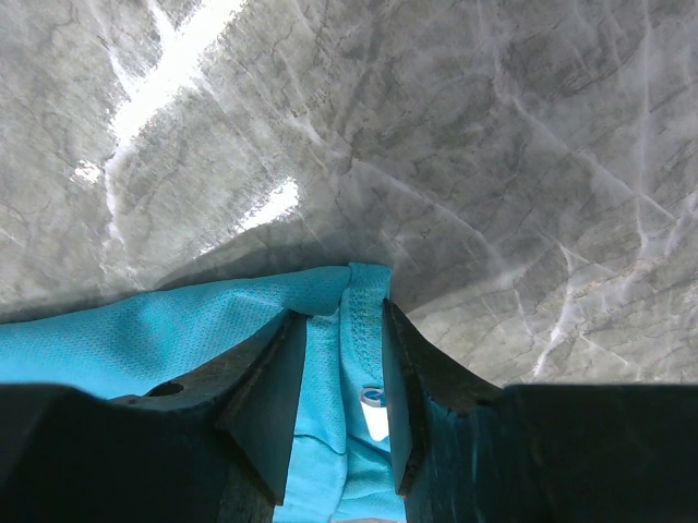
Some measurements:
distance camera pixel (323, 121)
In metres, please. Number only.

0.105

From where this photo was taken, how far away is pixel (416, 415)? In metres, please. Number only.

0.064

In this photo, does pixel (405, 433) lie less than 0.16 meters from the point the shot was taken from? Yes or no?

yes

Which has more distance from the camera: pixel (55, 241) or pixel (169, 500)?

pixel (55, 241)

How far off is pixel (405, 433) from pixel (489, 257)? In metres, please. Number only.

0.067

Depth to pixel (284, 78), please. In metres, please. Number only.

0.099

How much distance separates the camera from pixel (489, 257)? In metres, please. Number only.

0.130

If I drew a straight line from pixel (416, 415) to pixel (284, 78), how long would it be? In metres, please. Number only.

0.078

